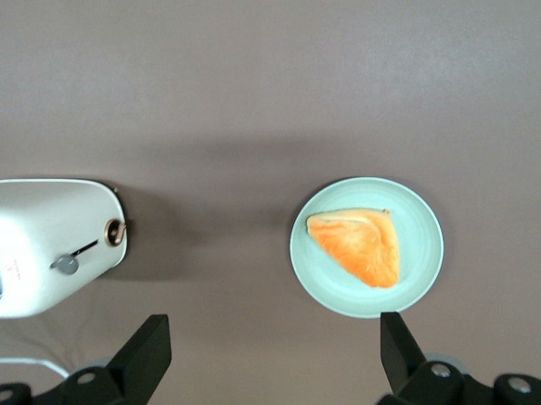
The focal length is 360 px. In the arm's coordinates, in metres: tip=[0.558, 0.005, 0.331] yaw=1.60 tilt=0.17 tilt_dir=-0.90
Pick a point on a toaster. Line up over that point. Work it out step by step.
Toaster: at (46, 242)
Where the gripper would land: (329, 170)
Offset right in the image ≈ -0.300 m
Offset up in the image ≈ -0.053 m
Image right, in the arm's axes = (cos(yaw), sin(yaw)) = (cos(1.60), sin(1.60)) = (-0.029, 1.000)
Image up, in the arm's axes = (-sin(yaw), cos(yaw)) = (-1.000, -0.029)
Move = offset right · image right + offset up · image up = -0.300 · (-0.029, 1.000) + (-0.053) · (-1.000, -0.029) = (0.062, -0.298) m
Target = tip + move = (0.558, 0.005) + (0.062, -0.298) = (0.620, -0.293) m
Distance to move = √(0.062² + (-0.298)²) = 0.304 m
Lined up before moving (within 0.02 m)? 0.304 ≥ 0.02, so no
